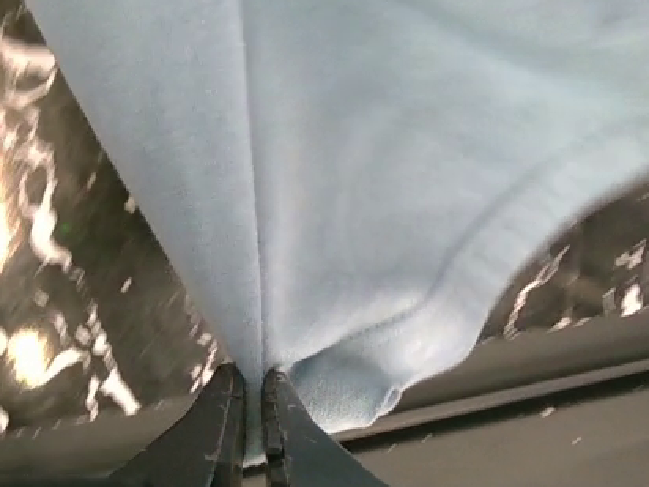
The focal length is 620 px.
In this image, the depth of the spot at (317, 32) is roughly 0.205 m.
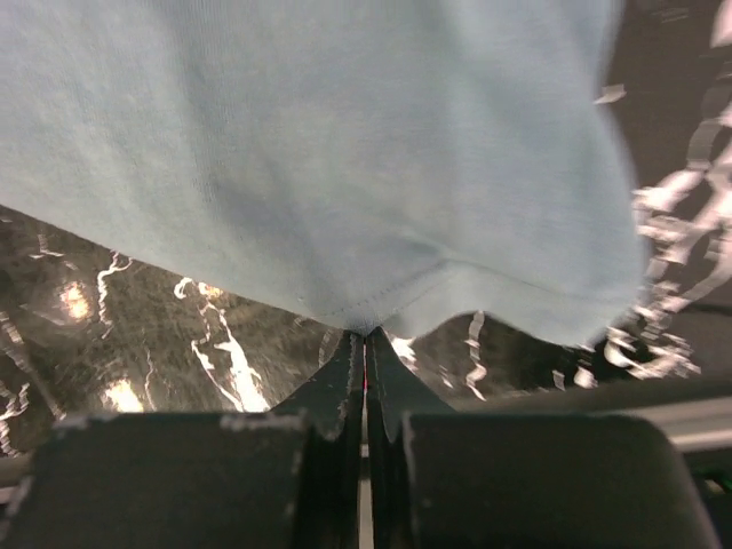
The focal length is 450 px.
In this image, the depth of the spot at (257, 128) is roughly 0.127 m.
